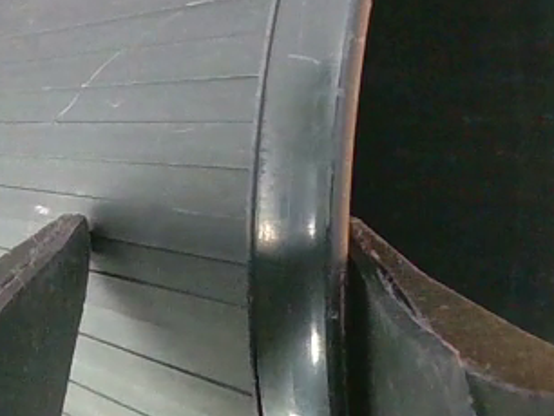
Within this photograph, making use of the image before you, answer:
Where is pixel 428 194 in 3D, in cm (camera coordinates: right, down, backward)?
(5.6, -0.5, -26.6)

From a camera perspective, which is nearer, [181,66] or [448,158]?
[181,66]

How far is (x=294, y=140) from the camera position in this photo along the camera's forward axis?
109 mm

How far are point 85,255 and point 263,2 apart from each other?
6.4 cm

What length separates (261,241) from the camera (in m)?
0.111

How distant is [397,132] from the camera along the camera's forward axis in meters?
0.264

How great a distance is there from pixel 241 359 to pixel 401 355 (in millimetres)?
38

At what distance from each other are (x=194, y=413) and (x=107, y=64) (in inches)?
2.95

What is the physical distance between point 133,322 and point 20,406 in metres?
0.038

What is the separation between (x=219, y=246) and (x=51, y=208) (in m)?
0.053

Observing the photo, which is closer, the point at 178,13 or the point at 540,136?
the point at 178,13

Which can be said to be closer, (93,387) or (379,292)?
(379,292)

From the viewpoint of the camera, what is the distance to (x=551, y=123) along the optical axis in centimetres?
25.5

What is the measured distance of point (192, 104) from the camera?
13.1 centimetres

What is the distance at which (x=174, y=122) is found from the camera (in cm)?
13.3

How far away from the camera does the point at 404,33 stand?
0.818 ft

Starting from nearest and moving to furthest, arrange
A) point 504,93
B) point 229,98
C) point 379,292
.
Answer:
point 379,292, point 229,98, point 504,93

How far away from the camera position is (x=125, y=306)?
0.141 m

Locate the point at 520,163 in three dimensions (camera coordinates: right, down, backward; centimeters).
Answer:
(8.8, -1.6, -26.0)

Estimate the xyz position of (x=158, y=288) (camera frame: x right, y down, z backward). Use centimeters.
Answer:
(-2.2, 1.5, -13.4)

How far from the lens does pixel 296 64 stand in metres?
0.110

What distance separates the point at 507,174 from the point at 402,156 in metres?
0.038

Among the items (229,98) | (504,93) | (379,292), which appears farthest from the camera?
(504,93)
